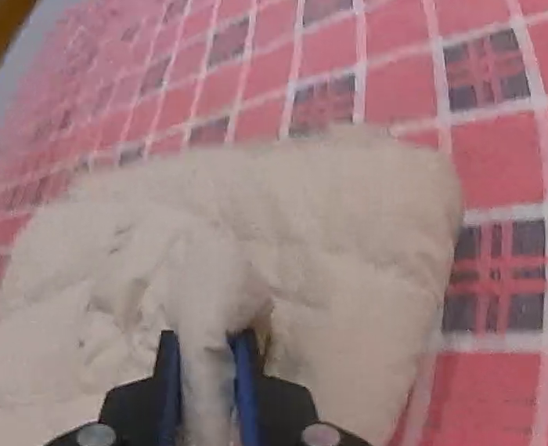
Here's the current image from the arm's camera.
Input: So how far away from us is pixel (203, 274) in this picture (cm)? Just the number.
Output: 12.7
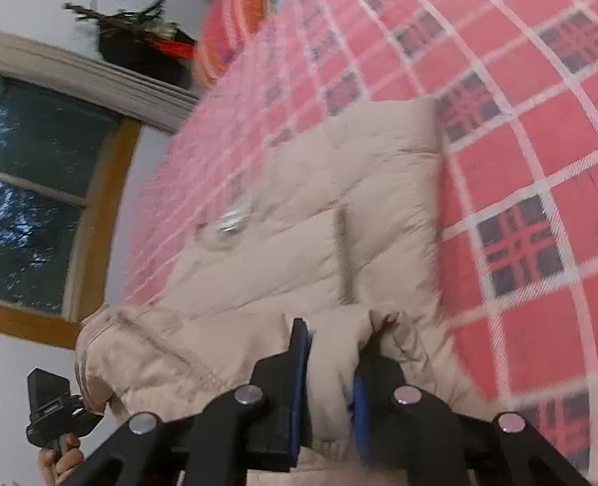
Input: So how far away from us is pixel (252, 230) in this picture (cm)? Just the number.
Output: 32.9
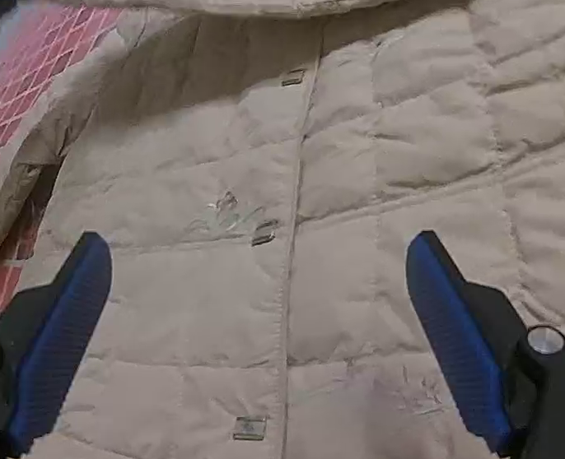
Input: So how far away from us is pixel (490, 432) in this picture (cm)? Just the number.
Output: 7.3
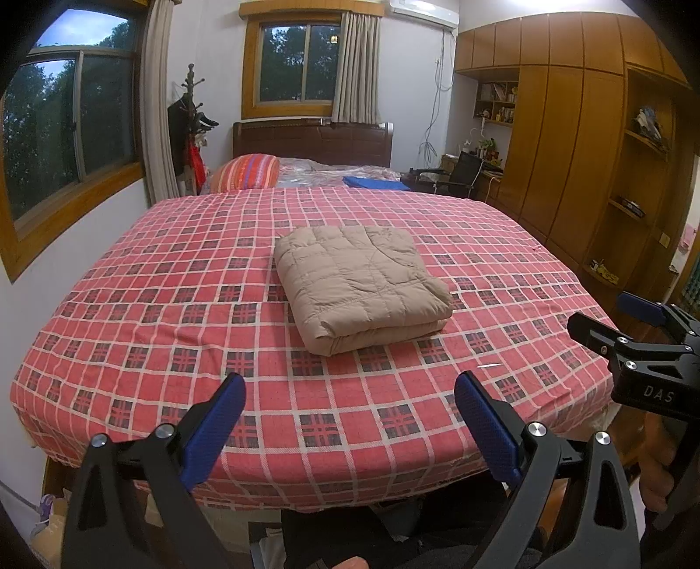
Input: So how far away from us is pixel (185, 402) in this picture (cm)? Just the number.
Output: 18.6
